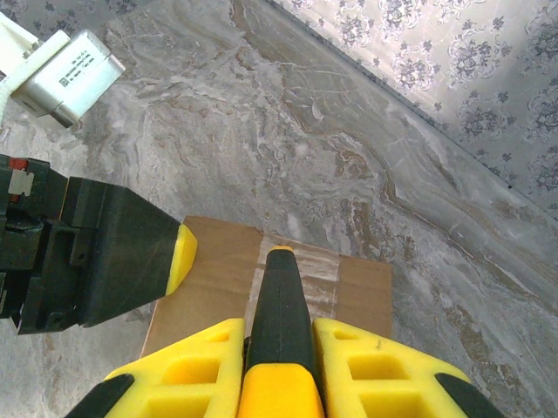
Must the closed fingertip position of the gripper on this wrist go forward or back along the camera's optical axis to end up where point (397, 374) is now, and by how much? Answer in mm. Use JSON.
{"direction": "back", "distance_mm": 23}

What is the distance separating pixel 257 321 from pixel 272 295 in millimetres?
11

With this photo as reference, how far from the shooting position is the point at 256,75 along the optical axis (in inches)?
19.71

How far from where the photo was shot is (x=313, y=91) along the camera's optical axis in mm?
498

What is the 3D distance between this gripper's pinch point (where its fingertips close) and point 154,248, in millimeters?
90

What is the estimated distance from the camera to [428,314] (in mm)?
366

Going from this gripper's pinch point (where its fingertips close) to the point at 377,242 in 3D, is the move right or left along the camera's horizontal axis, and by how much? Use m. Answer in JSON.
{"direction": "right", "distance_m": 0.114}

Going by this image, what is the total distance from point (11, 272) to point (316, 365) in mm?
126

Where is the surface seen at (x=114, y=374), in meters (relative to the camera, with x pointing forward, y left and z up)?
(0.065, 0.032, -0.032)

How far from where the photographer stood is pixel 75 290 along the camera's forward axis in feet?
0.471

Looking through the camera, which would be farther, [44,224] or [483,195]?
[483,195]

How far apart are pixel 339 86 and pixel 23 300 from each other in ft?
1.560

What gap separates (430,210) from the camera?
427mm

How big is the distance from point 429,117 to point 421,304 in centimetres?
28.6

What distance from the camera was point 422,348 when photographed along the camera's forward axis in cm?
34.9

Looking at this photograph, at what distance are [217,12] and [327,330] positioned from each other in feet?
1.976

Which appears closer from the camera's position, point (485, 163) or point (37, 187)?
point (37, 187)

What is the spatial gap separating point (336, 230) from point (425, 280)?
11.4 cm

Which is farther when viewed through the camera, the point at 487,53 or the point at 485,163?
the point at 485,163

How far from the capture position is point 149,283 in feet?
0.522

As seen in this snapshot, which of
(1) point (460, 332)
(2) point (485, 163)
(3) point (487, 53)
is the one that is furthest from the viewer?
(2) point (485, 163)

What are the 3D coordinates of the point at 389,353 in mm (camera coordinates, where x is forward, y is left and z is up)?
(71, -23, -30)

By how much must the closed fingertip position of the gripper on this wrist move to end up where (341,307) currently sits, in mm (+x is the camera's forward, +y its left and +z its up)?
(96, -33, -20)

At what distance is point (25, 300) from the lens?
12.9cm

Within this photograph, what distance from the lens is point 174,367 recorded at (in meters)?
0.072

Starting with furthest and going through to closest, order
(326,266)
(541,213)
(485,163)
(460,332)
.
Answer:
(485,163) > (541,213) > (460,332) > (326,266)

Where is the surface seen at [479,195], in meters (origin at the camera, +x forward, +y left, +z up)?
(0.446, -0.263, 0.018)
